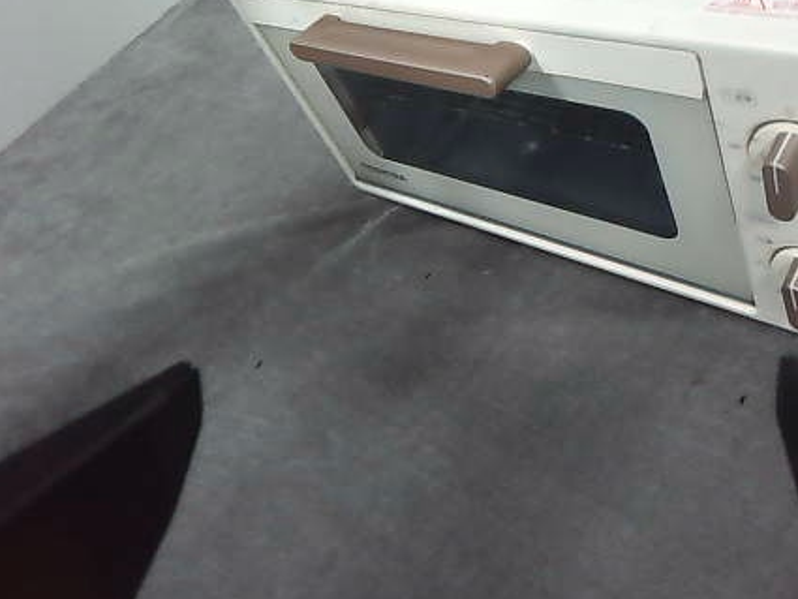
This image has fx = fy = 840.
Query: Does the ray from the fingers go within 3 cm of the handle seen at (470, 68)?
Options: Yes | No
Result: Yes
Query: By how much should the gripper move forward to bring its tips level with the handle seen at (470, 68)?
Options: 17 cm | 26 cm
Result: 26 cm
